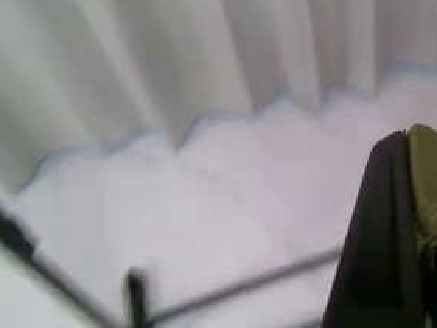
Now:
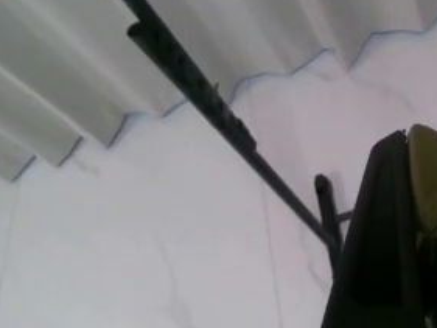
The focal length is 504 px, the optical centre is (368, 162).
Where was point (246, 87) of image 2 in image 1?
[52, 165]
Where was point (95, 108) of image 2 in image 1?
out of view
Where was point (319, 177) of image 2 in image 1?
[133, 270]
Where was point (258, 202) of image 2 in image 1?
[51, 304]
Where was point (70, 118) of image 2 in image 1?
out of view
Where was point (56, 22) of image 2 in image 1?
out of view
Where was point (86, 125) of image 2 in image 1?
out of view
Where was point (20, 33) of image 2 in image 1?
out of view
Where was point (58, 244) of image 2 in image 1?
out of view
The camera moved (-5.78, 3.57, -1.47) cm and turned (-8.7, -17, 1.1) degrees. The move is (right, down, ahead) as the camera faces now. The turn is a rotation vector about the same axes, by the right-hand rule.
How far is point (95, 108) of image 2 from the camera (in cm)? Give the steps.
Match in image 1: out of view, so can't triangulate
Estimated depth ≈ 146.1 cm
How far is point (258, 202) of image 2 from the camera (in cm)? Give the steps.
Match in image 1: (51, 304)
Lens distortion: too large to triangulate
Estimated depth ≈ 131.8 cm
